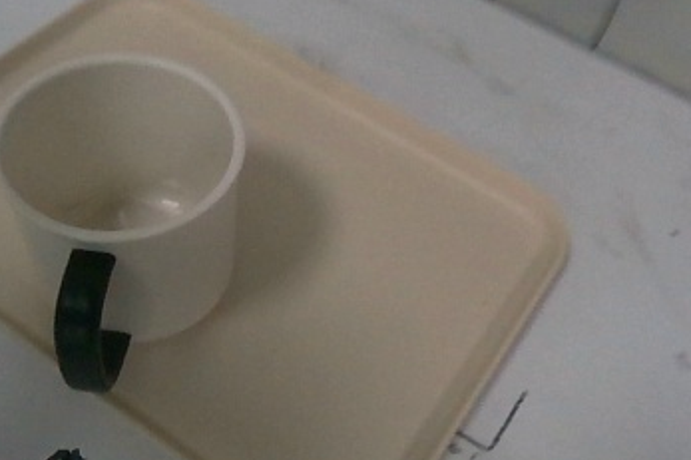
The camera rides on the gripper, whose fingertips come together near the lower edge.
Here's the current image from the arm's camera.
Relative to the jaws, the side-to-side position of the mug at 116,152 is 9.7 centimetres to the left.
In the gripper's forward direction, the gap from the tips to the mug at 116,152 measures 26.7 centimetres.
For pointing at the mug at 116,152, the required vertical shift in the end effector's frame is down.
